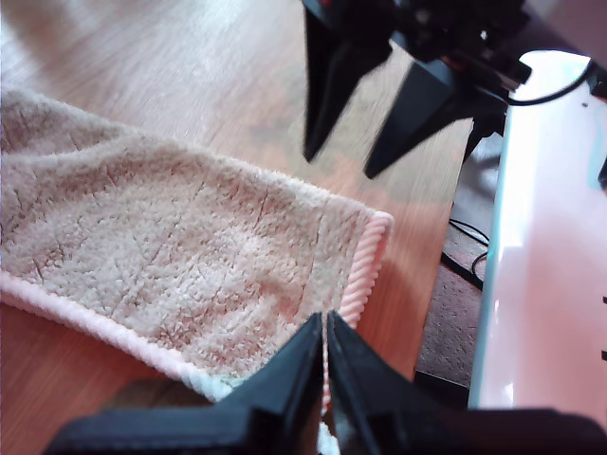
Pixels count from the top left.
Which is farther away in this picture, pixel (94, 25) or pixel (167, 340)?
Options: pixel (167, 340) | pixel (94, 25)
pixel (94, 25)
How far is it from pixel (175, 40) over to the towel seen at (170, 256)?
Options: 23.1 cm | 4.8 cm | 10.6 cm
23.1 cm
Relative to the camera, is the towel seen at (170, 256) nearer than pixel (588, 196)?
Options: No | Yes
Yes
Please report the distance between the lens and pixel (127, 44).
Options: 60.4 cm | 23.0 cm | 37.3 cm
37.3 cm
So how much further back is pixel (175, 40) than pixel (549, 366), then?
Options: 33.4 cm | 15.6 cm
15.6 cm
Give me the depth of pixel (261, 292).
Options: 5.3 cm | 23.6 cm | 11.2 cm
23.6 cm
